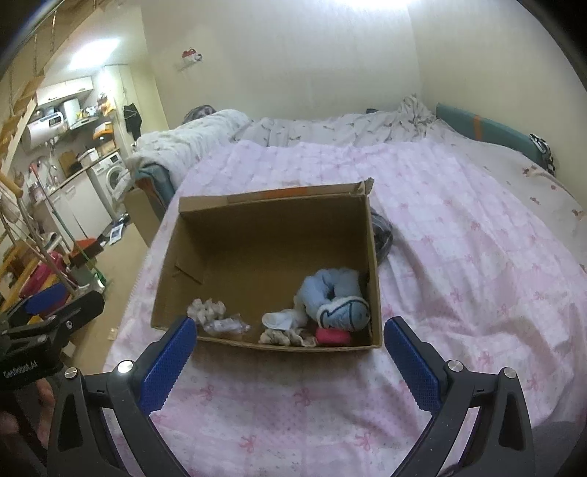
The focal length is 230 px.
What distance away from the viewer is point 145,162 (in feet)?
1.78

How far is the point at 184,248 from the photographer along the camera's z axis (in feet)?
1.09

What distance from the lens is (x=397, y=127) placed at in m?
1.12

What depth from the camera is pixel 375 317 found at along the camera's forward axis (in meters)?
0.22

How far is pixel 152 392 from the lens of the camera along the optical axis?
5.8cm

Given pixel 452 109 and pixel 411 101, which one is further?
pixel 411 101

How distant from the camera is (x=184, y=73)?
117.4 centimetres

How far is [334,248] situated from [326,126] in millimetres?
992

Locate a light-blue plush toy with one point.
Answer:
(332, 299)

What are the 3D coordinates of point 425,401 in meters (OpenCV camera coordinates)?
(0.049, 0.054, 0.058)

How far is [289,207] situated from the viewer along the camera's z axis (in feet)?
0.98

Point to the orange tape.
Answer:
(283, 193)

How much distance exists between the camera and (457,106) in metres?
0.89

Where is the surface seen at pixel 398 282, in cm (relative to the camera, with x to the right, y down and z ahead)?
(17.6, 4.6, 34.1)

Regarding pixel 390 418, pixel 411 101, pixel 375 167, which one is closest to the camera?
pixel 390 418

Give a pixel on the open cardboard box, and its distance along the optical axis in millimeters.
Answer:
[257,235], 373 millimeters

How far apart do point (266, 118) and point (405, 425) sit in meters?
1.47

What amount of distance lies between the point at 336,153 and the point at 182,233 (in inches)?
27.61

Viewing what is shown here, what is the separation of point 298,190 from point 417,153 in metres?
0.61

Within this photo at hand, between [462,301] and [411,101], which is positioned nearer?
[462,301]
